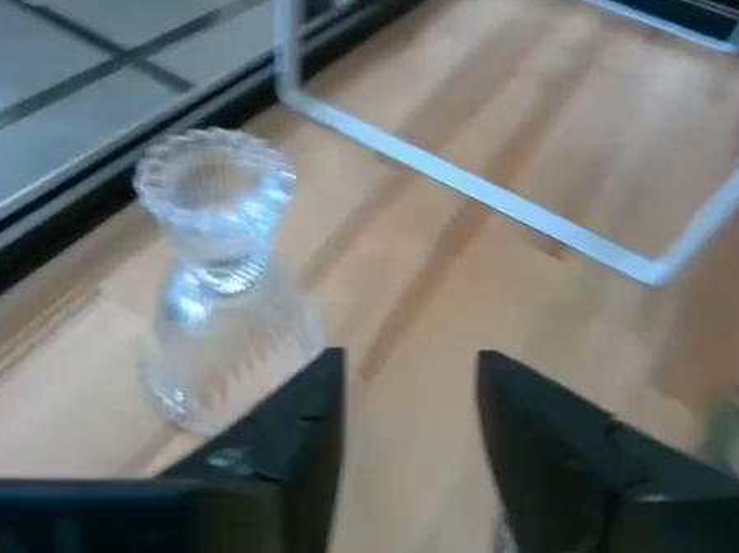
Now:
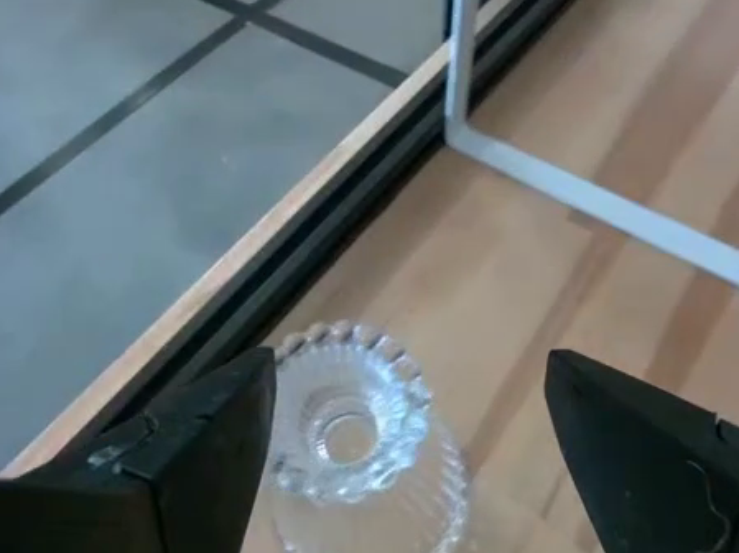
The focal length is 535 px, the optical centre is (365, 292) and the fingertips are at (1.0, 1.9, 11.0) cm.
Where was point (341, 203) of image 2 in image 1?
[177, 127]
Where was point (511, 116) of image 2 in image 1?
[335, 89]
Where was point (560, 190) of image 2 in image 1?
[371, 140]
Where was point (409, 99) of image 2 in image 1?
[243, 64]
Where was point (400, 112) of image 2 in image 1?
[235, 72]
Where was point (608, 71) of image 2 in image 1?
[415, 70]
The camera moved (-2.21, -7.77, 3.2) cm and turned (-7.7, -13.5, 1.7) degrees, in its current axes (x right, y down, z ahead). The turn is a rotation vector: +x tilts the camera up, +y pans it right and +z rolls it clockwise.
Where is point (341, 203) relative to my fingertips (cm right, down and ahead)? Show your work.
Match in image 1: (177, 127)
Lens distortion: small
Without the rotation = (177, 127) rotated by (7.7, 13.5, -1.7) degrees = (299, 60)
Shift in y = 60 − 203 = -143 px
Pixels from centre = 60 − 292 = -232 px
Depth = (focal length × move down − pixels from centre × move ahead) / shift = (535 × (-7.77) − (-232) × 3.2) / (-143) = (-4156.95 − (-742.4)) / (-143) = -3414.55 / (-143) = 23.9 cm
Right of the camera = (x − centre x) × depth / focal length = (341 − 365) × 23.9 / 535 = -1.1 cm
Down from the camera = (y − centre y) × depth / focal length = (203 − 292) × 23.9 / 535 = -4.0 cm
From the fingertips = (right, down, depth) − fingertips = (-1.1, -4.0, 23.9) − (1.0, 1.9, 11.0) = (-2.1, -5.9, 12.9) cm
Between the fingers? no
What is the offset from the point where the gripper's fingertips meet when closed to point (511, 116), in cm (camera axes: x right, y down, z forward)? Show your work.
Match in image 1: (335, 89)
Lens distortion: small
Without the rotation = (335, 89) rotated by (7.7, 13.5, -1.7) degrees = (457, -3)
Shift in y = -3 − 116 = -119 px
Pixels from centre = -3 − 292 = -295 px
Depth = (focal length × move down − pixels from centre × move ahead) / shift = (535 × (-7.77) − (-295) × 3.2) / (-119) = (-4156.95 − (-944)) / (-119) = -3212.95 / (-119) = 27.0 cm
Right of the camera = (x − centre x) × depth / focal length = (511 − 365) × 27.0 / 535 = 7.4 cm
Down from the camera = (y − centre y) × depth / focal length = (116 − 292) × 27.0 / 535 = -8.9 cm
From the fingertips = (right, down, depth) − fingertips = (7.4, -8.9, 27.0) − (1.0, 1.9, 11.0) = (6.4, -10.8, 16.0) cm
Between the fingers? no
